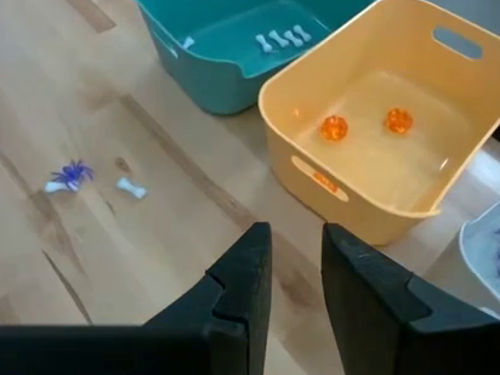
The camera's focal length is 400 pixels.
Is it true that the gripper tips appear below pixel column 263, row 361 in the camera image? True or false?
False.
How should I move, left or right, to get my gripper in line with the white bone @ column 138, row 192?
Left.
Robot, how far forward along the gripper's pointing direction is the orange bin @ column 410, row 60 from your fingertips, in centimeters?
29.7 centimeters.
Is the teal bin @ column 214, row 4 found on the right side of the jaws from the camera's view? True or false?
False.
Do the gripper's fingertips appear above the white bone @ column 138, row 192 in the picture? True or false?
False.
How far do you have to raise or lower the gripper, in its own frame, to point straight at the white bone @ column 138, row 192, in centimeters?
Down by 6.6 centimeters.
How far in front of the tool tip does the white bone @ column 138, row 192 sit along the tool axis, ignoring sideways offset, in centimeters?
19.6 centimeters.
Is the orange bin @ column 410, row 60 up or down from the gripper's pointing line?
Up.
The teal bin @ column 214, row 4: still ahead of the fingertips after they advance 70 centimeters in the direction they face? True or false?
False.
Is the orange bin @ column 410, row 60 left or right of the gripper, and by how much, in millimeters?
Right by 127 millimeters.
